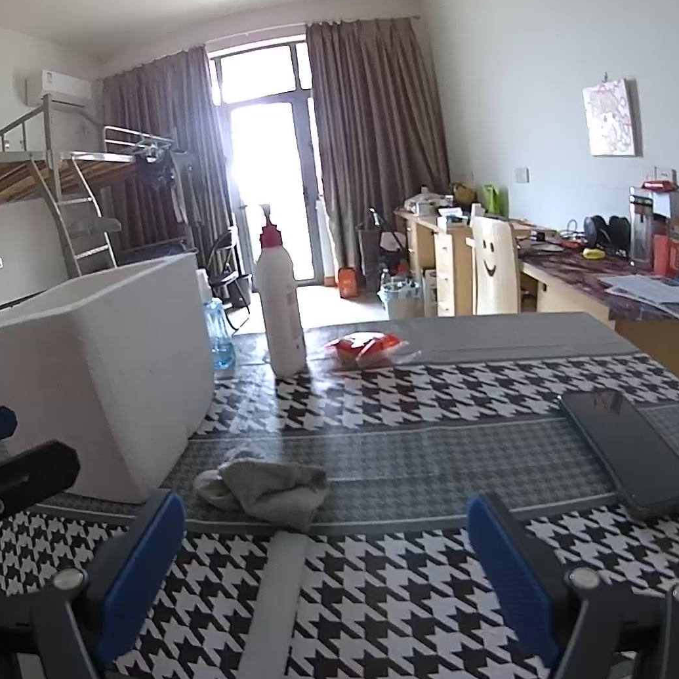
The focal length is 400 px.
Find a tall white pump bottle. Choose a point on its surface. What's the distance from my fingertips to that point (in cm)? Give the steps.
Where the fingertips would meet: pixel (328, 498), depth: about 12.9 cm
Tall white pump bottle: pixel (279, 306), depth: about 42.3 cm
Ahead = object depth - fingertip depth = 42.3 - 12.9 = 29.4 cm
Right of the fingertips: about -4.9 cm
Down from the fingertips: about -12.2 cm
Total distance = sqrt(ahead^2 + right^2 + down^2) = sqrt(29.4^2 + (-4.9)^2 + (-12.2)^2) = 32.2 cm
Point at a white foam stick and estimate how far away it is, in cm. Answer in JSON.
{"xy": [274, 608], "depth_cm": 19.2}
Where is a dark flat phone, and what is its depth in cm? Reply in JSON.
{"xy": [629, 455], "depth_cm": 23.9}
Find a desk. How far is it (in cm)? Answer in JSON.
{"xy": [618, 372], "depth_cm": 37.6}
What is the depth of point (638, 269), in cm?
83.0
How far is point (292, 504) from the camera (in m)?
0.239
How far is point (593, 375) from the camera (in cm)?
37.7
